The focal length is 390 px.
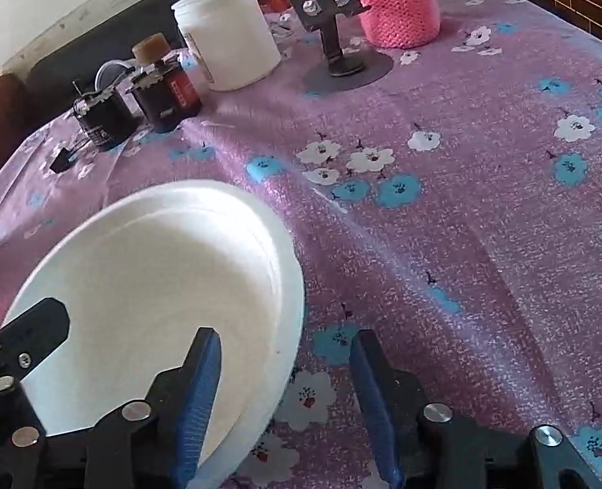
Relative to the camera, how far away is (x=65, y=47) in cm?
127.9

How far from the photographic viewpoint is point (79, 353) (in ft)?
0.51

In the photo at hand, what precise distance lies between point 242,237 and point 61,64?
5.518 ft

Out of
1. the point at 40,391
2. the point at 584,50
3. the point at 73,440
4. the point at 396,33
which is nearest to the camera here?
the point at 73,440

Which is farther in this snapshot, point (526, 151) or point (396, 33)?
point (396, 33)

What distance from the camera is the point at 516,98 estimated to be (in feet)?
0.69

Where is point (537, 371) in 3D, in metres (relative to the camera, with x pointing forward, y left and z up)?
(0.114, -0.086, -0.046)

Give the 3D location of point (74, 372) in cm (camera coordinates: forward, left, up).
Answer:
(14.9, 10.5, -6.1)

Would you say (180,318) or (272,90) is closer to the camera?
(180,318)

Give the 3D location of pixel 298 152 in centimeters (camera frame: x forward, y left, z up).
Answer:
(24.5, 0.1, 6.0)

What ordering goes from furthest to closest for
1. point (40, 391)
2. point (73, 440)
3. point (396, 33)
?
1. point (396, 33)
2. point (40, 391)
3. point (73, 440)

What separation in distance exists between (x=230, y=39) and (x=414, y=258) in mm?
283

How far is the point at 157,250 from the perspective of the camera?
0.575 ft

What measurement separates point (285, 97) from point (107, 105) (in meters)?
0.20

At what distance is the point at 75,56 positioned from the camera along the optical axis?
1.26 meters

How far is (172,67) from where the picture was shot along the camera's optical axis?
1.044 ft

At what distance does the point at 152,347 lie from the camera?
16.7 cm

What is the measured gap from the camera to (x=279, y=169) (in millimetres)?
214

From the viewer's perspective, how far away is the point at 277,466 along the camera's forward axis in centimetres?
12.3

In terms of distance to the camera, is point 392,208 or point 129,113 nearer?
point 392,208

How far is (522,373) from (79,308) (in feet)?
0.64

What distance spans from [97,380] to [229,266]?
86 mm

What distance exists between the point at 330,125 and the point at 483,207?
0.411 ft
